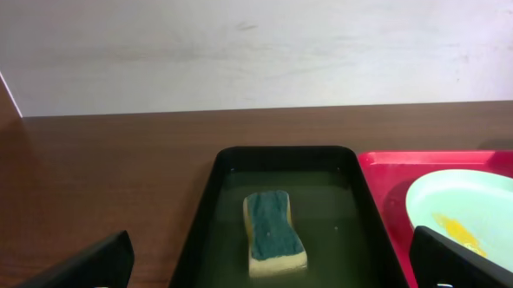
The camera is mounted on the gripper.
- With sorted(objs, key=lambda o: -o.x), would the plate at pixel (483,208) appear after or before a detection at the image's centre column? Format: JSON
- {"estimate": "before"}
- Which side of the image has the plate at pixel (483,208) in it, left or right? Format: JSON
- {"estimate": "right"}
- Which way, right or left, should you tell someone standing behind the camera and facing the same way to turn so the red tray at pixel (392,168) is straight ahead? Format: JSON
- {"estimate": "right"}
- If the red tray at pixel (392,168) were pushed a little toward the right edge of the frame, would it get farther from the centre? Format: JSON
- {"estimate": "yes"}
